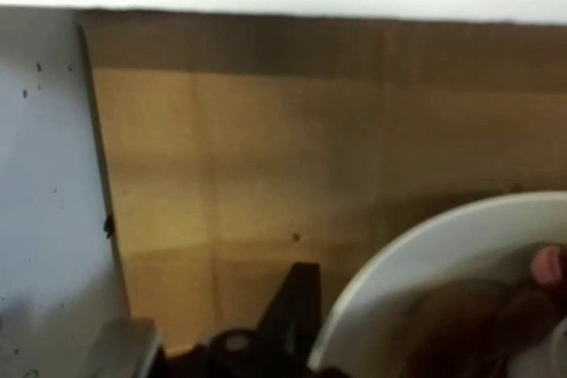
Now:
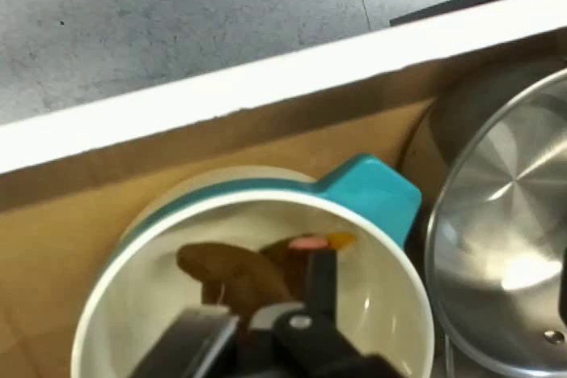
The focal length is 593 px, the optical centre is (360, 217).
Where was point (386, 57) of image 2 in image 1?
out of view
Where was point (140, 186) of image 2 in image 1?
[430, 97]
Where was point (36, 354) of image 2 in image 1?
[223, 264]
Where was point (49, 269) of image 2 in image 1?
[277, 167]
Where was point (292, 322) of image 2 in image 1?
on the gripper
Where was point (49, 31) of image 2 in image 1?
out of view
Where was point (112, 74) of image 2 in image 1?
out of view
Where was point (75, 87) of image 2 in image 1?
out of view
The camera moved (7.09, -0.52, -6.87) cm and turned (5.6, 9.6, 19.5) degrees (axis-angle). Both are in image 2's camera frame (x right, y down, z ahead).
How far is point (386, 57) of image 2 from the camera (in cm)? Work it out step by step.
Match in image 1: out of view, so can't triangulate
Estimated depth ≈ 17.7 cm
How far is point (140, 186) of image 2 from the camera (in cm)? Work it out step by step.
Match in image 1: (430, 97)
Lens distortion: small
Without the rotation = (430, 97) rotated by (-5.6, -9.6, -19.5) degrees = (298, 156)
Parallax in x = 298 - 140 = 158 px
Pixels from centre = 298 - 360 = -62 px
Depth = (focal length × move right - pixels from centre × move ahead) / parallax = (593 × 7.09 - (-62) × (-6.87)) / 158 = (4204.37 - 425.94) / 158 = 3778.43 / 158 = 23.9 cm
